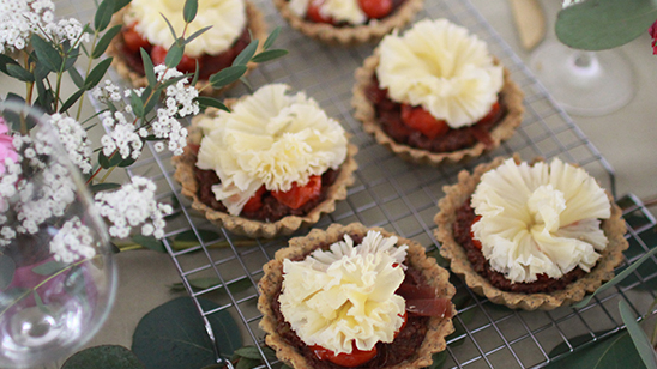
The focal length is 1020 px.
[request] Please estimate the real-world length of the ruffled white cheese near [269, 144], taking its longest visible dimension. Answer in cm.
[reply] about 8.4 cm
[request] Of the two, the stemmed wine glass near [10, 237] and the ruffled white cheese near [269, 144], which one is farther back?
[reply] the ruffled white cheese
[request] Please tell me how long the halved cherry tomato near [344, 357] is. Answer in cm.
[reply] about 3.3 cm
